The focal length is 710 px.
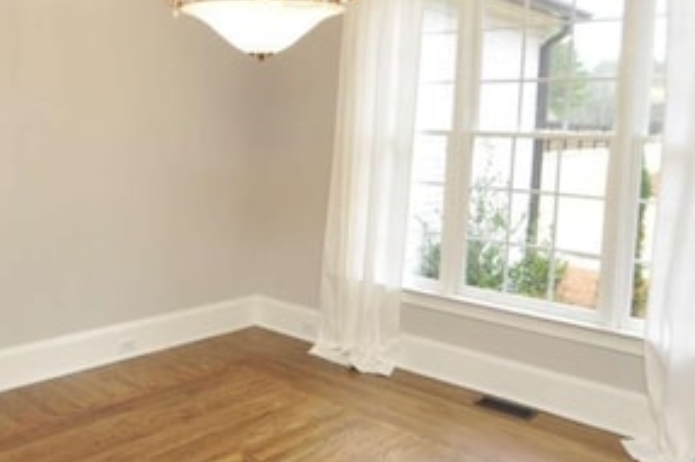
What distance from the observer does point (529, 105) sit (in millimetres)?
4313

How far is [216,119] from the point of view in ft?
15.8

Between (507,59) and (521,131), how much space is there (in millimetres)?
433

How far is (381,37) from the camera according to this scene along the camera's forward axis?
4.45 meters

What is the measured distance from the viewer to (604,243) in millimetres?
4117

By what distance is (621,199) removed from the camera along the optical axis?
4.04 metres

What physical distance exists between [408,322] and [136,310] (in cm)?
171

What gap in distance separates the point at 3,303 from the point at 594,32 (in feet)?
11.5

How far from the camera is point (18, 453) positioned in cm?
302

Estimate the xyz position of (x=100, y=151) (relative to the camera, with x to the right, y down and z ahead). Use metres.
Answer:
(-1.48, -0.48, 4.04)

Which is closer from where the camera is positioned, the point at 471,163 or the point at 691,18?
the point at 691,18

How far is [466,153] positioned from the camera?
14.7ft

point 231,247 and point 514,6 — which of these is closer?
point 514,6

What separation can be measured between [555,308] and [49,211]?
9.43 ft

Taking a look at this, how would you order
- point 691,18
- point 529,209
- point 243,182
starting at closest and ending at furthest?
1. point 691,18
2. point 529,209
3. point 243,182

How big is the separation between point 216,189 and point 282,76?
0.96 m

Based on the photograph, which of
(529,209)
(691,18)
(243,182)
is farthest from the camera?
(243,182)

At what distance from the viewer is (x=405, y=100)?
445 centimetres

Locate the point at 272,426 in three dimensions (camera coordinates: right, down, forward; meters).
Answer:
(-0.40, 0.98, 3.65)

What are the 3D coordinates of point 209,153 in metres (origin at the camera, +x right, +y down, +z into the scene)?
(-0.96, -0.54, 4.81)

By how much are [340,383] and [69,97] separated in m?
2.31

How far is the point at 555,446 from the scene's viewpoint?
12.6 ft
